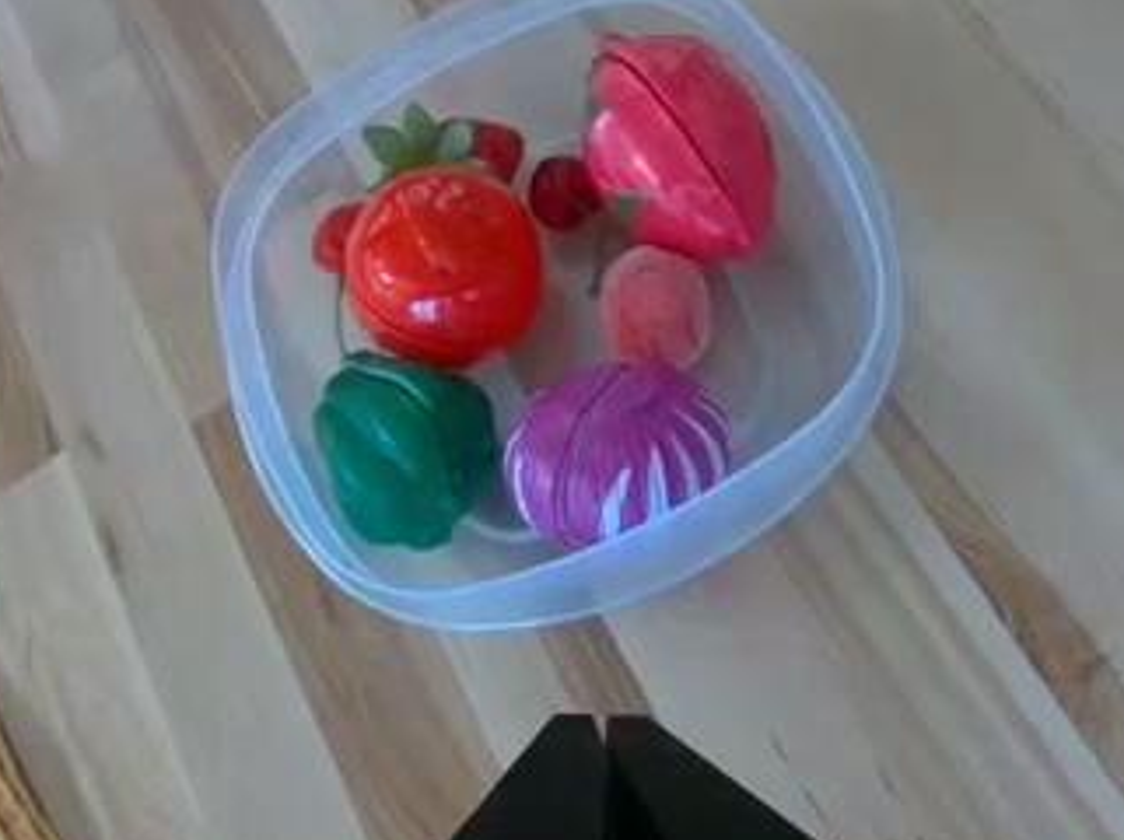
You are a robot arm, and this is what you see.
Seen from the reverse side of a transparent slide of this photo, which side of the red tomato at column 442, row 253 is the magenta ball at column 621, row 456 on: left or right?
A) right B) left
B
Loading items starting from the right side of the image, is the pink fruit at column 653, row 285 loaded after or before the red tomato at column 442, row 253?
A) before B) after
A
